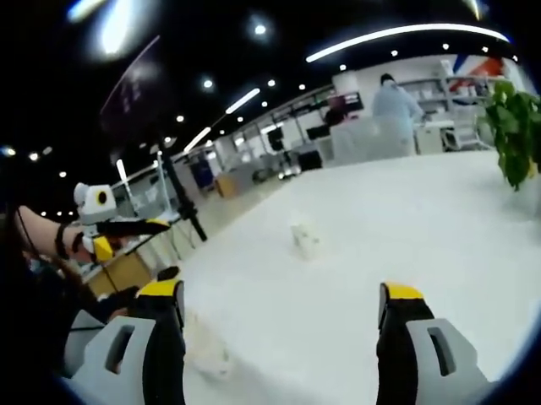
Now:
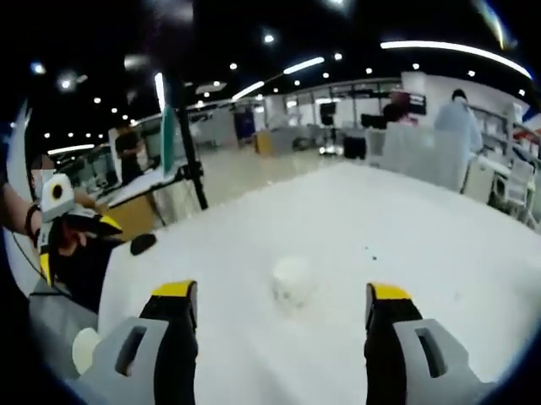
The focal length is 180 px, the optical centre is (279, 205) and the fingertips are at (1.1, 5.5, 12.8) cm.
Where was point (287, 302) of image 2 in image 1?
[307, 240]
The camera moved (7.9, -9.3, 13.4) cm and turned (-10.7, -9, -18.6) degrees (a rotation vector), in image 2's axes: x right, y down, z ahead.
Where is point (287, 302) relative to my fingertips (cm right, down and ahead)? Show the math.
Match in image 1: (307, 240)
Lens distortion: too large to triangulate
Depth by eye ≈ 20.8 cm
Right of the camera ≈ 1.1 cm
Down from the camera ≈ 12.6 cm
From the fingertips = (right, down, depth) - fingertips = (1.1, 12.6, 20.8) - (1.1, 5.5, 12.8) = (0.0, 7.1, 8.0) cm
Would closing now pinch that exact spot? no
